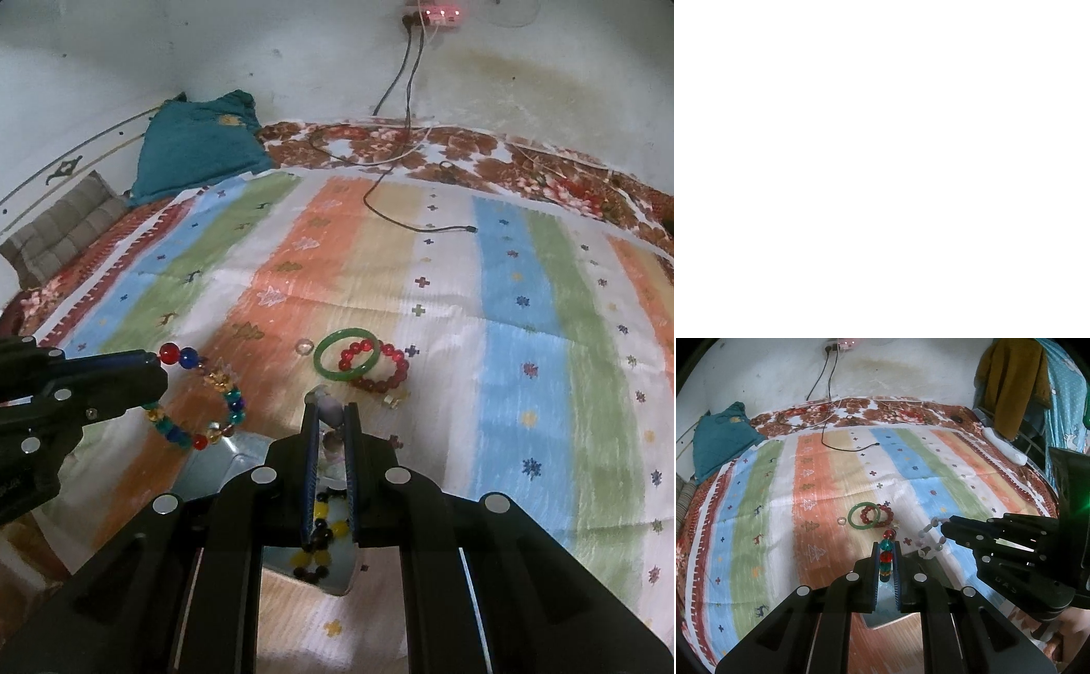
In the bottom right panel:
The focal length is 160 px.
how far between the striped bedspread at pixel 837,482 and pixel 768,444 42.2 cm
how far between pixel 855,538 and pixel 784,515 17.8 cm
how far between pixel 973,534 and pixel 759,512 43.2 cm
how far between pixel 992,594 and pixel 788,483 57.5 cm
